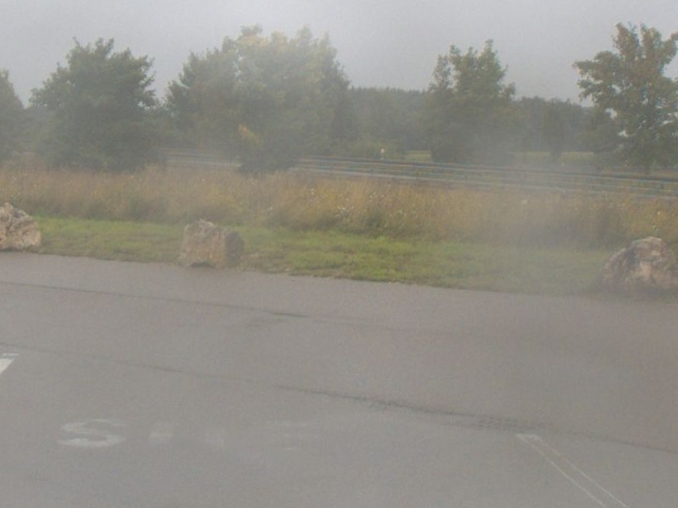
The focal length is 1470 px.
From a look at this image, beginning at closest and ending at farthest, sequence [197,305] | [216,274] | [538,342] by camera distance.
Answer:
[538,342], [197,305], [216,274]

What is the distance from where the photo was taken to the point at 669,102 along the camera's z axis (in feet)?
225

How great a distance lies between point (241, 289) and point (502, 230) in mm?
4817

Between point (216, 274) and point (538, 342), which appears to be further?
point (216, 274)

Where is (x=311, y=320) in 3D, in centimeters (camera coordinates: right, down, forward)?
(-27, 62, 1441)

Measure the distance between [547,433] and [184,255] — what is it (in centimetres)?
1188

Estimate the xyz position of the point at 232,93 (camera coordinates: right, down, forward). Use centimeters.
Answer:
(-408, -588, 5630)

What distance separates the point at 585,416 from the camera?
374 inches

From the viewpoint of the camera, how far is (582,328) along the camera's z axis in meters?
13.9

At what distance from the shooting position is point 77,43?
7595cm

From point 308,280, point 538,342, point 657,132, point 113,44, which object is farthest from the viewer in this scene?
point 113,44

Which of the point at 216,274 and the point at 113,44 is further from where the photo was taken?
the point at 113,44

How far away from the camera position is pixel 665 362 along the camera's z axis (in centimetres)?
1198

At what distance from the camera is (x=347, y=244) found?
68.4 feet

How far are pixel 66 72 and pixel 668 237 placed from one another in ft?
192

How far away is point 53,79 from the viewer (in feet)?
247

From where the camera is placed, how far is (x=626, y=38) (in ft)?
219

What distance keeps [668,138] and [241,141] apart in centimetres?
2158

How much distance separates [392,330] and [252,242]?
809 centimetres

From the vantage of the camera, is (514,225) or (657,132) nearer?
(514,225)

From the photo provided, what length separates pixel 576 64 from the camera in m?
67.4

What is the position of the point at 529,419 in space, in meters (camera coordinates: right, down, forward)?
(1.20, 1.00, 9.59)

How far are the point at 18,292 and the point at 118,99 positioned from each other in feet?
193
